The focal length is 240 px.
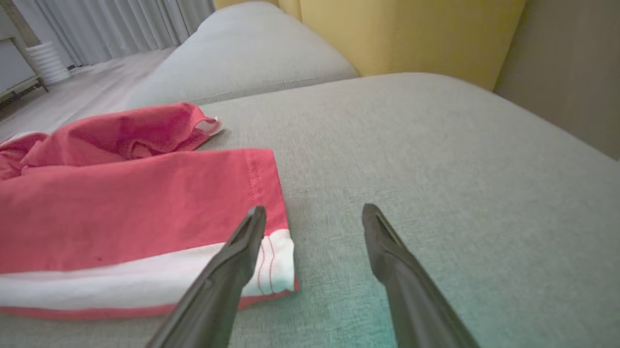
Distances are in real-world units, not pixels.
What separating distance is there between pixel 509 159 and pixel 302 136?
0.18 m

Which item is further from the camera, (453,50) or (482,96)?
(453,50)

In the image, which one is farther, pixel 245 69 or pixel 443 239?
pixel 245 69

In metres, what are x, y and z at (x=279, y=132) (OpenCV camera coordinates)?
(-0.032, -0.064, 0.252)

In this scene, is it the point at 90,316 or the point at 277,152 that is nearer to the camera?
the point at 90,316

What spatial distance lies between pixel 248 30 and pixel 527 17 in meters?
0.81

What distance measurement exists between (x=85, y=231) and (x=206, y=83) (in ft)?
1.53

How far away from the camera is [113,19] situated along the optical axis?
2.62 m

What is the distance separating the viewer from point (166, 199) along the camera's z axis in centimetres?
14.7

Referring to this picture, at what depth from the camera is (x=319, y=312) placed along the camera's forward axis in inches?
4.86

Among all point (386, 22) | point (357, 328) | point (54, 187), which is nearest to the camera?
point (357, 328)

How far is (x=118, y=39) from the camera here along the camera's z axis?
275.5 cm

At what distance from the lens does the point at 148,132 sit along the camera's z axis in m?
0.21

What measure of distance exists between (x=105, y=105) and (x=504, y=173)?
2.17m

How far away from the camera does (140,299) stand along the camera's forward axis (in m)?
0.12

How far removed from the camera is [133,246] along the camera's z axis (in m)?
0.14

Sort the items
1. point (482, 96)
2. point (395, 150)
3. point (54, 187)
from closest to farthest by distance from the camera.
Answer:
point (54, 187)
point (395, 150)
point (482, 96)

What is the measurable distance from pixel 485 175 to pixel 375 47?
44.0cm

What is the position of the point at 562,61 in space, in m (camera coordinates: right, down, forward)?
(0.480, -0.251, 0.426)

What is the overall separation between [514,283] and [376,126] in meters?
0.17

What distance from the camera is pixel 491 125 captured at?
0.24 m

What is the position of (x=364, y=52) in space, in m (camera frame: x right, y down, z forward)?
(0.126, -0.326, 0.548)

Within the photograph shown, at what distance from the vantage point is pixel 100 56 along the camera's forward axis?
2797mm
